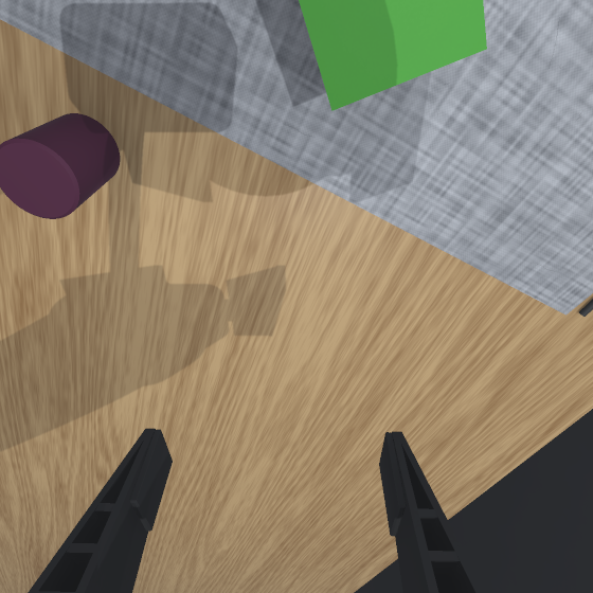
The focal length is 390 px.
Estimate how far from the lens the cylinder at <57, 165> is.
Approximately 15.8 cm.
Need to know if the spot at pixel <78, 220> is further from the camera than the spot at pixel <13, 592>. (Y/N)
N
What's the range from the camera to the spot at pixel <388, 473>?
That's 10.7 cm.
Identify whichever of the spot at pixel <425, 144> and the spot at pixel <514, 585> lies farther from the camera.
The spot at pixel <514, 585>, I'd say.
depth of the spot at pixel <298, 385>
The spot at pixel <298, 385> sits about 30.5 cm away.
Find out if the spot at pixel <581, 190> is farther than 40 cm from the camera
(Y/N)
N
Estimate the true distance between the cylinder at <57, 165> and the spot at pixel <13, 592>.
About 78.7 cm.
